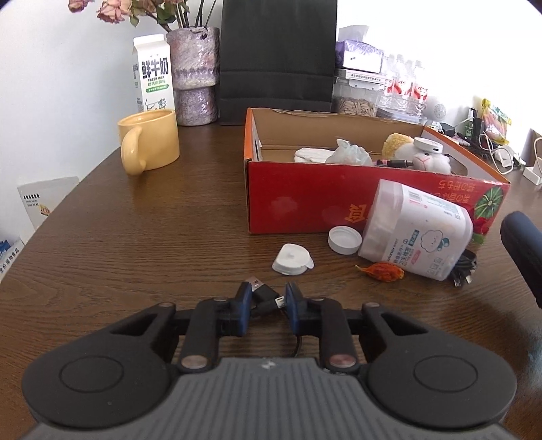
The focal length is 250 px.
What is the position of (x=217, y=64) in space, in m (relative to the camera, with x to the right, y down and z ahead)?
(-0.117, -0.363, 0.477)

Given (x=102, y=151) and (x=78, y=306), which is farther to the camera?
(x=102, y=151)

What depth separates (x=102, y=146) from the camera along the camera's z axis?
64.0 cm

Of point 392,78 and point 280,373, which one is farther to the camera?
point 392,78

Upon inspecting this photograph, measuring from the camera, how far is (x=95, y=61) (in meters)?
0.479

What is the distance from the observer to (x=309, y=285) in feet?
0.599

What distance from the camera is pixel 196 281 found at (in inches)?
7.22

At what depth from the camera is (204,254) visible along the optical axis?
0.207m

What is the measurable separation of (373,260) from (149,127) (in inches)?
12.58

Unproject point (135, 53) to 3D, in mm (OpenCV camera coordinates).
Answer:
(-275, -354, 375)

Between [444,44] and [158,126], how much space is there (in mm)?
833

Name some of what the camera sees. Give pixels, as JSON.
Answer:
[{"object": "USB cable", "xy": [266, 298]}]

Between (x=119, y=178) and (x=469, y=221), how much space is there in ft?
1.370

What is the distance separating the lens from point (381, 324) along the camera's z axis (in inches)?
3.01

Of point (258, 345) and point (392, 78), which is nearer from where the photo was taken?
point (258, 345)

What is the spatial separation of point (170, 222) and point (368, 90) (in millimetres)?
516

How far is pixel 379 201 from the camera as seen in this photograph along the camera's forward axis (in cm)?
16.5

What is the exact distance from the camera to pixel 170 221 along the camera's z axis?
24.3 cm
